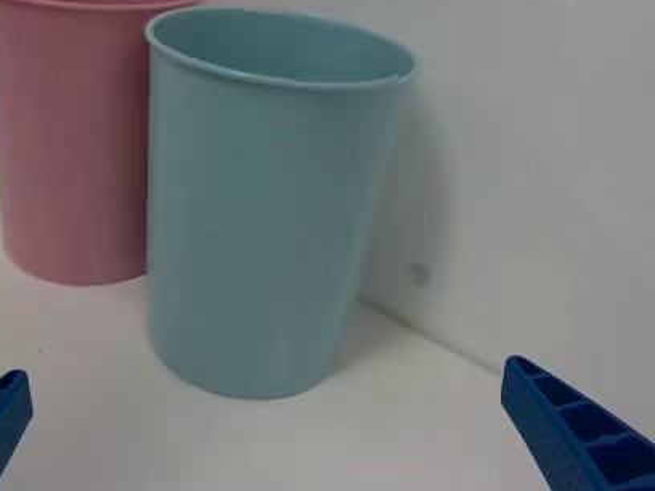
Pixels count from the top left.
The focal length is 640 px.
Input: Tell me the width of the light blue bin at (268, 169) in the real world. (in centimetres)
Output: 14.2
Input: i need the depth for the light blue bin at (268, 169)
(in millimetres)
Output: 339
